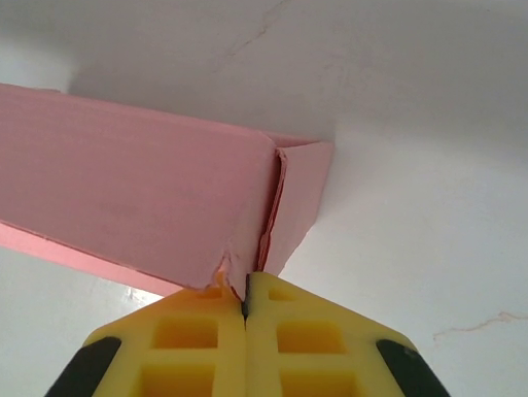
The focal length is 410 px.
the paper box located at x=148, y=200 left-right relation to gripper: left
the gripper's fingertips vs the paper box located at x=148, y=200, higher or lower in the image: lower
